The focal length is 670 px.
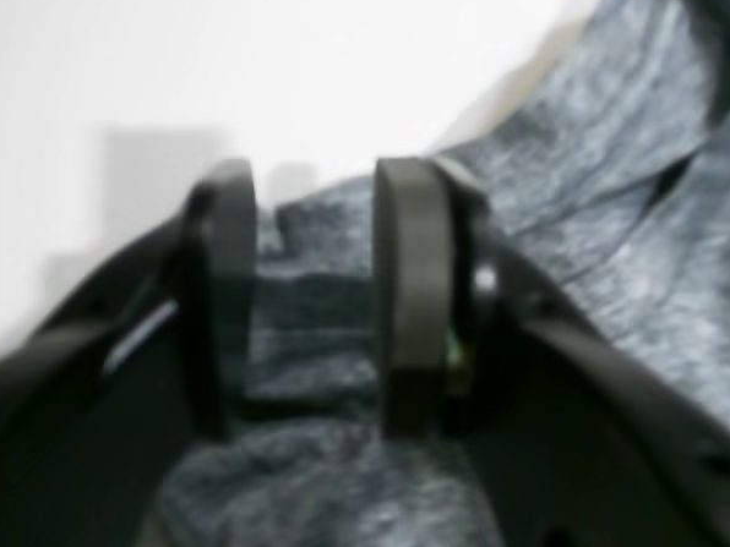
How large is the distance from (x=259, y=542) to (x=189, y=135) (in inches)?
4.74

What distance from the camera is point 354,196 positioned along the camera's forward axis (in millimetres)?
183

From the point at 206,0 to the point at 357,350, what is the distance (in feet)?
0.397

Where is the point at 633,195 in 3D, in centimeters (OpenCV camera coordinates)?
(7.1, -2.1, 17.9)

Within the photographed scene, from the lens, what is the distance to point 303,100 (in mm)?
204

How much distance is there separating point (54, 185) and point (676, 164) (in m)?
0.181

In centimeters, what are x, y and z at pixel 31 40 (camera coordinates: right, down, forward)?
(-10.8, -7.5, 20.8)

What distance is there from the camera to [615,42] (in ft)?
0.583

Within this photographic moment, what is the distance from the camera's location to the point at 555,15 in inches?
7.93

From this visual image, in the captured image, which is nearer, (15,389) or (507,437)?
(15,389)

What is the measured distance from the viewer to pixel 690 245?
0.602 ft

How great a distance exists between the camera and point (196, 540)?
6.97 inches

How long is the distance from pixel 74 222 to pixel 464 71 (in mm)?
130

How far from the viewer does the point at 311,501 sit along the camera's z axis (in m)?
0.172

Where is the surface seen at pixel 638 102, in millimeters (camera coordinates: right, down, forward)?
(70, -44, 173)

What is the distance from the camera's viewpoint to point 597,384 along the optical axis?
0.234 feet

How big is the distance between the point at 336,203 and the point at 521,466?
108 millimetres

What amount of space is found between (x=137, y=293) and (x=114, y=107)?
0.141 m

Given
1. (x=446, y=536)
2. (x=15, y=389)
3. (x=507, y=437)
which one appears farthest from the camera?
(x=446, y=536)

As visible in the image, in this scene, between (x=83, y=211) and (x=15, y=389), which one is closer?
(x=15, y=389)

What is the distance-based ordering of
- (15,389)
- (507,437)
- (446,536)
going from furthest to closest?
(446,536) → (507,437) → (15,389)

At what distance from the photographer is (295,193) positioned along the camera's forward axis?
0.664 feet

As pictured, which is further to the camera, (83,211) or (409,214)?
(83,211)
